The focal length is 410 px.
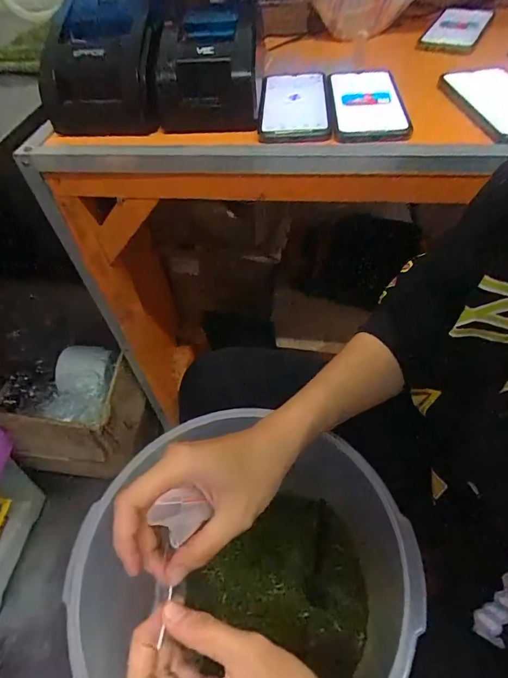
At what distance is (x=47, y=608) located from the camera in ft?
2.851

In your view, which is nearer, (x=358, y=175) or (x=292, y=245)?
(x=358, y=175)

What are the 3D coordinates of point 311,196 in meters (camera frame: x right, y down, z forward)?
(0.064, -0.158, 0.455)

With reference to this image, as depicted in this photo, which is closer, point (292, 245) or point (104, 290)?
point (104, 290)

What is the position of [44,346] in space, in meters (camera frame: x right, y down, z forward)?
(-0.528, 0.020, 1.034)

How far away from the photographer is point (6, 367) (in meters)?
1.001

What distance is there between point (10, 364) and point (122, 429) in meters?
0.359

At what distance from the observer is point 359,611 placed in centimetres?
42.0

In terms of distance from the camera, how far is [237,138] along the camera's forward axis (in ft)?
1.486

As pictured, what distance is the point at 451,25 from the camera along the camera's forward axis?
62.5 centimetres

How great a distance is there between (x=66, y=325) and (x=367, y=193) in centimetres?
83.9

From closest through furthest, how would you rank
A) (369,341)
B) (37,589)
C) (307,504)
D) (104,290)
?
(369,341) < (307,504) < (104,290) < (37,589)

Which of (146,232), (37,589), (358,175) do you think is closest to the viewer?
(358,175)

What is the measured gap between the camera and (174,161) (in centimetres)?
45.2

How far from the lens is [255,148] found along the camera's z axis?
1.438ft

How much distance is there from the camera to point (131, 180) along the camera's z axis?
47.8cm

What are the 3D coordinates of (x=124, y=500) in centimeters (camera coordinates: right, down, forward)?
(-7.8, 9.7, 24.7)

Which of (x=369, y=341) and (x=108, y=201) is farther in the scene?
(x=108, y=201)

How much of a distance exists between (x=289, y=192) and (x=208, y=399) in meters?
0.578

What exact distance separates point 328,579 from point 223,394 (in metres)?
0.526

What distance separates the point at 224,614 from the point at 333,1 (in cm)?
84.3

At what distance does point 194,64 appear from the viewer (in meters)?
0.445

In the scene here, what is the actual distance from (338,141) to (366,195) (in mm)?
63
